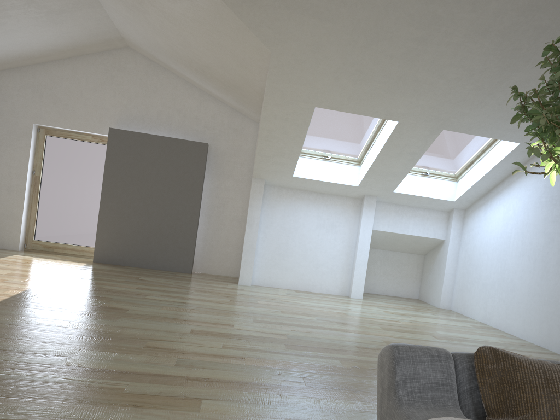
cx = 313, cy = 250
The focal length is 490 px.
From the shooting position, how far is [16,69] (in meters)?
8.02

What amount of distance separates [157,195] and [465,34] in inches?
217

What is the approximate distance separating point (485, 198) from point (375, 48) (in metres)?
3.66

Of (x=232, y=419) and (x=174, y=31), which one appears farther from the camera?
(x=174, y=31)

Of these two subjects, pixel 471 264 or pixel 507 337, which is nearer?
pixel 507 337

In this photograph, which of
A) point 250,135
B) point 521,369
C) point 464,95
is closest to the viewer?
point 521,369

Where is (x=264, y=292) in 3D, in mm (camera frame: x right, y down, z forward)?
(-731, 631, 7291)

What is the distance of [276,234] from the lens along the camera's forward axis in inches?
313

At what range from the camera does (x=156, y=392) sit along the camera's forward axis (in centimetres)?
269

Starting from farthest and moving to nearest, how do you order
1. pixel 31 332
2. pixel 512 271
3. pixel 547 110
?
pixel 512 271, pixel 31 332, pixel 547 110

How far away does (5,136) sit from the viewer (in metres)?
8.06

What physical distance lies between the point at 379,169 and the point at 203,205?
328cm

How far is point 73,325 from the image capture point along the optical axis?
12.7 feet

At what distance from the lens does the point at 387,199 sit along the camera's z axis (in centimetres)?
807

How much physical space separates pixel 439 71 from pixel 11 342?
179 inches

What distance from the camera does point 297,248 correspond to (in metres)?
8.02

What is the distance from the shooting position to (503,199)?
7108 millimetres

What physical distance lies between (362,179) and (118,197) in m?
4.04

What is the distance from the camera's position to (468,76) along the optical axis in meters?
5.12

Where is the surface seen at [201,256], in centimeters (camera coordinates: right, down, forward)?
(-199, 11, 863)

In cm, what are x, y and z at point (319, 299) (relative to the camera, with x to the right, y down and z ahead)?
(8, 74, 733)

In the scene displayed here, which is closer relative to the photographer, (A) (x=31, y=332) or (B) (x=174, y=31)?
(A) (x=31, y=332)

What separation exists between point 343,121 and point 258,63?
1629 mm
